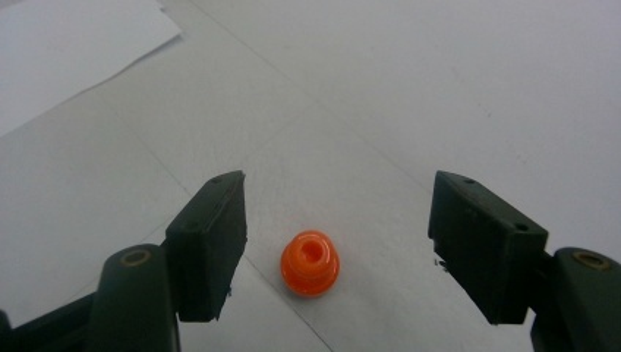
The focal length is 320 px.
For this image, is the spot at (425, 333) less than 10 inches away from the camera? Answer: yes
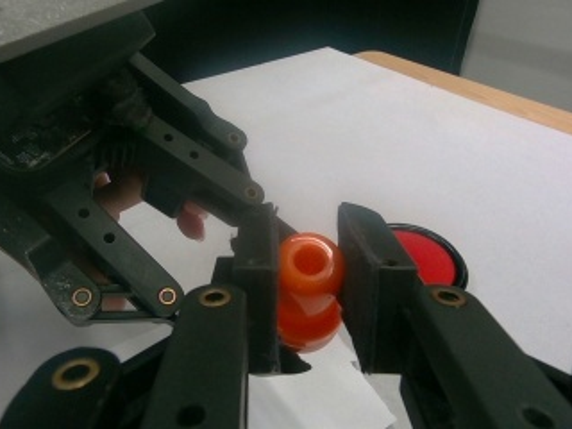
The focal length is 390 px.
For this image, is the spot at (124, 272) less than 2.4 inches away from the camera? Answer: no
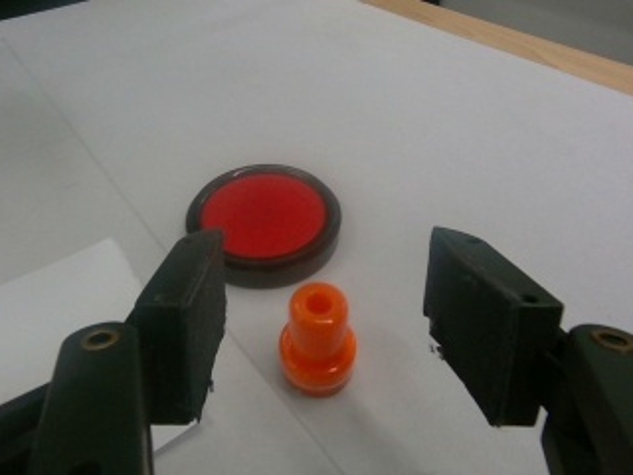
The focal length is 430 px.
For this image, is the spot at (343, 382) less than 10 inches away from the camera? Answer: yes
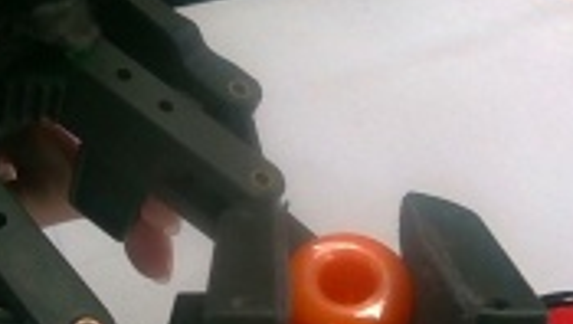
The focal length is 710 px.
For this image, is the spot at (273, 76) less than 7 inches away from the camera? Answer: no
